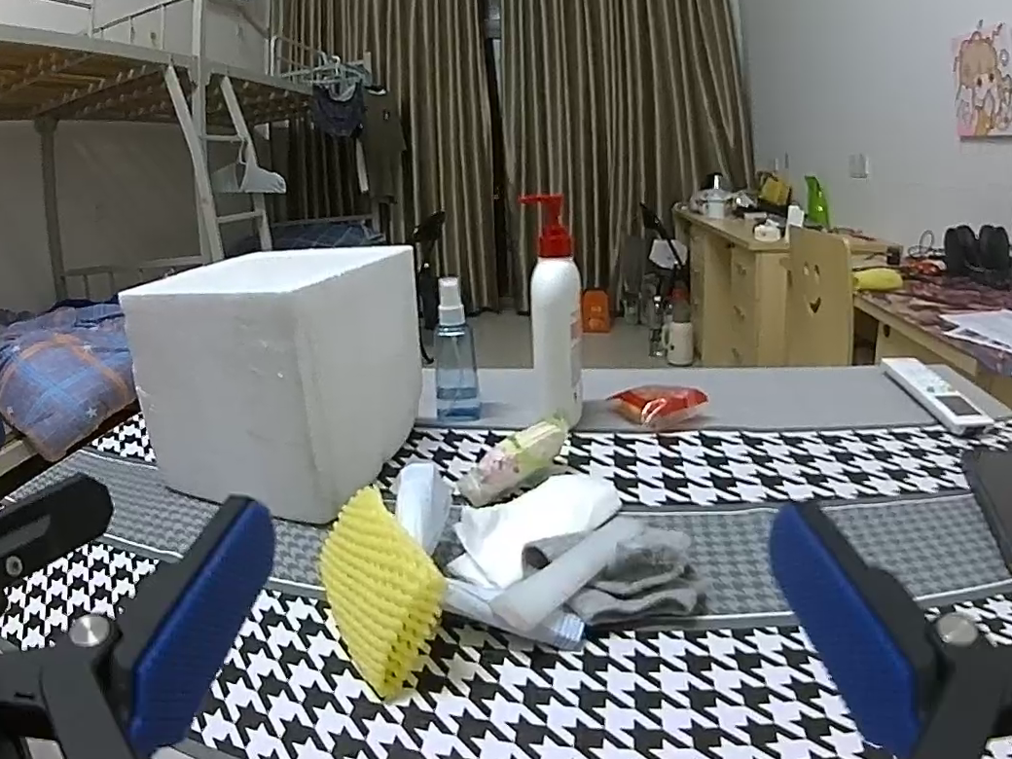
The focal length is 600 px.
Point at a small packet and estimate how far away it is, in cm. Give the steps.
Pixel: (652, 404)
Opposite edges: (613, 407), (703, 407)
Apparent size = 703 - 613 = 90 px
Real size ~ 8.1 cm
Depth = focal length * real size / apparent size = 600 * 8.1 / 90 = 54.0 cm
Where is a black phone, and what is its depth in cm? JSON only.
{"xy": [1003, 487], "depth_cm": 31.5}
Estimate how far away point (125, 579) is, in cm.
29.3
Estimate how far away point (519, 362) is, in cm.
310.9
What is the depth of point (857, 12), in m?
1.83
